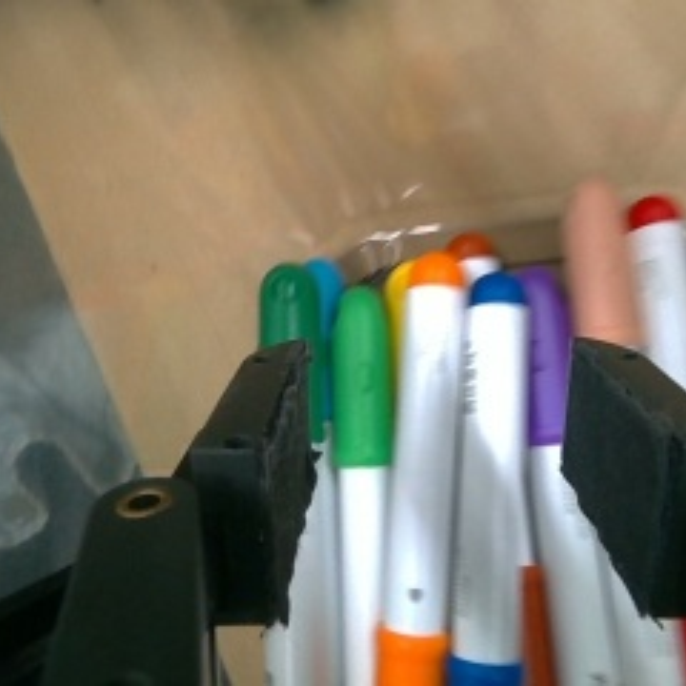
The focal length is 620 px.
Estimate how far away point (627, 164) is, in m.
0.186
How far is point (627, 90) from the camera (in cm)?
19.1
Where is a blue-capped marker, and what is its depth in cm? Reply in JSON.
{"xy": [495, 558], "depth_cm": 15.1}
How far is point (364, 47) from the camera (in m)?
0.212
